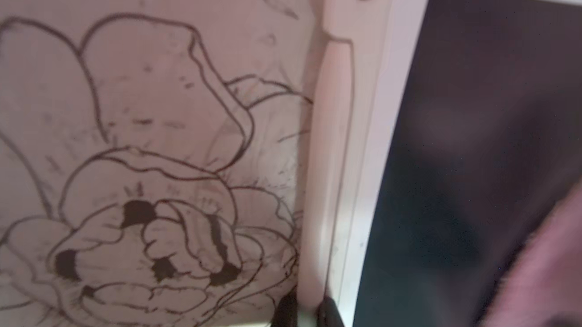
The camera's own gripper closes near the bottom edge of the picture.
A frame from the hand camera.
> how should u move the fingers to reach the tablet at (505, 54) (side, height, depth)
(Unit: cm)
4.8 right, 7.3 up and 1.2 forward
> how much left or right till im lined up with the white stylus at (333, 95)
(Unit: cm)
0.5 right
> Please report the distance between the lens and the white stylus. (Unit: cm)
6.3
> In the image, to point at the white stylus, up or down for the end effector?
up
